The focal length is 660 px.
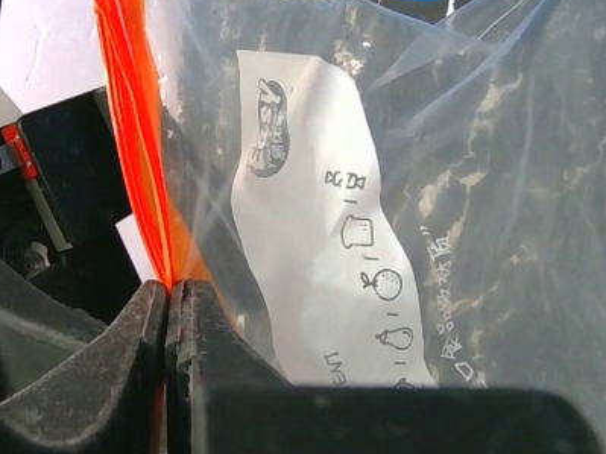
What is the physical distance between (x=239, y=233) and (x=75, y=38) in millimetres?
551

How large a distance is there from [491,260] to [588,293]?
0.05m

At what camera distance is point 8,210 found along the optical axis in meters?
0.21

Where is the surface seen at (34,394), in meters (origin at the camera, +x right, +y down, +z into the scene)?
(-0.035, 0.022, 0.082)

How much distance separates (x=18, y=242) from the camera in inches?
8.29

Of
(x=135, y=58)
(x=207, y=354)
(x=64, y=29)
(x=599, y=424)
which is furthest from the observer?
(x=64, y=29)

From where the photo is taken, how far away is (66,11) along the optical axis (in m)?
0.63

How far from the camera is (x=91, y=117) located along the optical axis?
242 millimetres

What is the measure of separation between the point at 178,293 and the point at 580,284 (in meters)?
0.26

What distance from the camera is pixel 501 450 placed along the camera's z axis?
0.112ft

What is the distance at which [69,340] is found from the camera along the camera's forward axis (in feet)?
0.53

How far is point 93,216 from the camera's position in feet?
0.75

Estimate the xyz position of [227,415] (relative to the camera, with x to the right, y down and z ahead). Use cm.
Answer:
(-0.5, 1.1, 3.9)

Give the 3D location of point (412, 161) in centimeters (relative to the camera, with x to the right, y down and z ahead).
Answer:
(5.8, -3.6, 37.3)

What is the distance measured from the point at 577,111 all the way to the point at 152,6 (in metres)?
0.25

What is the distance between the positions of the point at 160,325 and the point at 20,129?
5.07 inches

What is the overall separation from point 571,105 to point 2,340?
0.926ft

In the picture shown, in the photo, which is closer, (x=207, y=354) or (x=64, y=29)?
(x=207, y=354)

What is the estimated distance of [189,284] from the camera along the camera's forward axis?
5.55 inches

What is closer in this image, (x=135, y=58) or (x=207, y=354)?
(x=207, y=354)

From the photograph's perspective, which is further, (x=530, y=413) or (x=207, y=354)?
(x=207, y=354)

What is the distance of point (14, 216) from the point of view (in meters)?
0.21

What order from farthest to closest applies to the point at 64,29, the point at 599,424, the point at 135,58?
the point at 64,29 → the point at 135,58 → the point at 599,424
